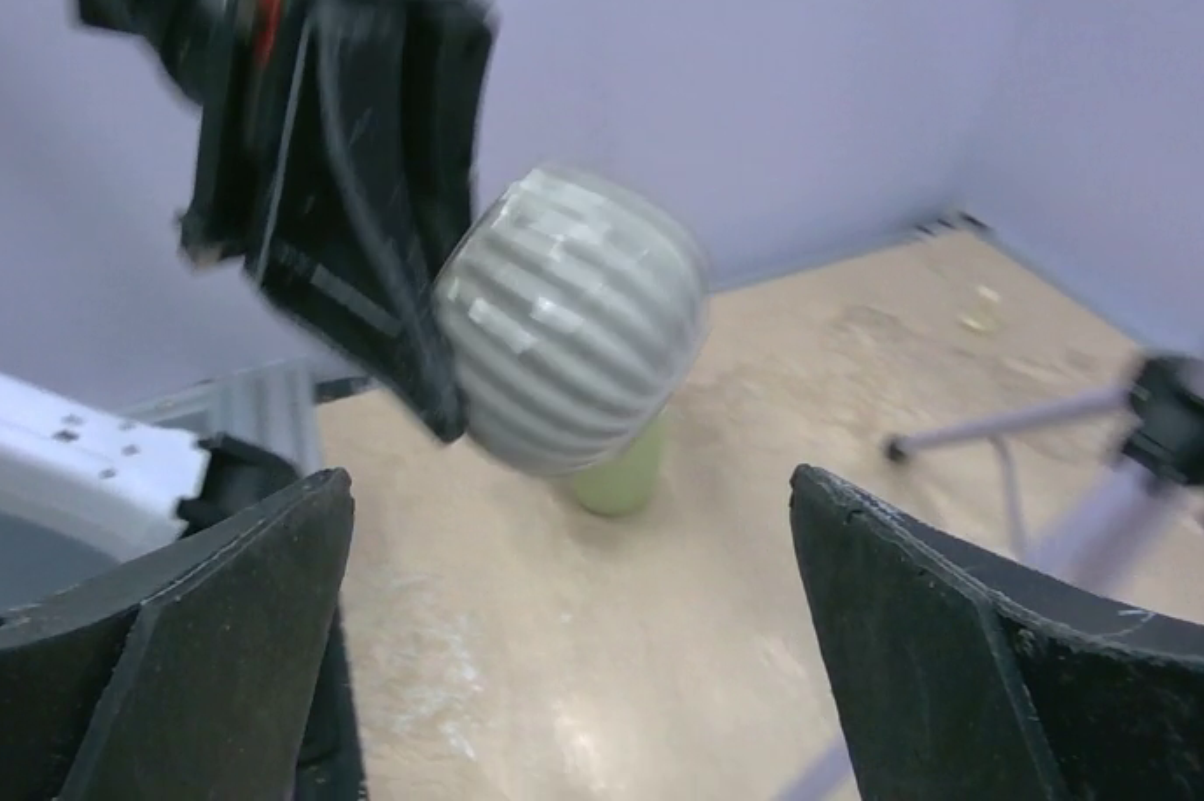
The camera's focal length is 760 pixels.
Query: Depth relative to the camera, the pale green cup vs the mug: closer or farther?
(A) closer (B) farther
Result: (B)
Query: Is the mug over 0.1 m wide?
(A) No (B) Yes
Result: (A)
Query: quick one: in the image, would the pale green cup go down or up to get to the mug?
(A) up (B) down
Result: (A)
